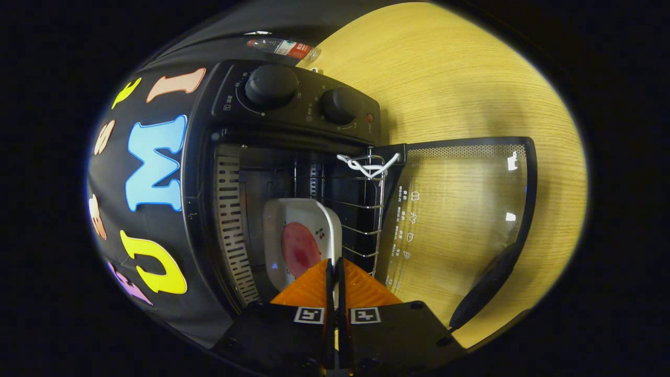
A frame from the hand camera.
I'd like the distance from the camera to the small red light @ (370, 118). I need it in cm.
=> 15.7 cm
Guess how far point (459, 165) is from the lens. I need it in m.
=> 0.131 m
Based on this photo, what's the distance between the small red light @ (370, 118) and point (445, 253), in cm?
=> 17.6 cm
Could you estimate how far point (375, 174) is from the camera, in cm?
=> 12.6 cm
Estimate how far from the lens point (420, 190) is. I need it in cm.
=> 16.5 cm
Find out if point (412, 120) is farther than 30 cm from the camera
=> no
